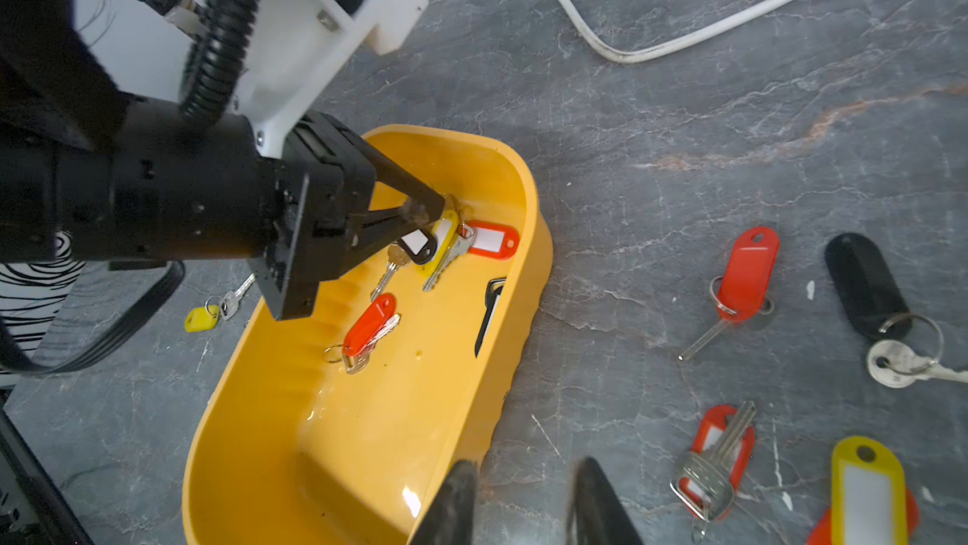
**In image coordinates, is the yellow storage box at (324, 454) located right or left of the black-tagged key at (868, 291)?**
Left.

**Moving the yellow storage box at (324, 454) toward the yellow tag at (868, 475): is that a move to the left or to the right in this view?**
Right.

**Tell me if the yellow tag at (868, 475) is up or down from the black-tagged key at (868, 291) in this photo.**
Down.

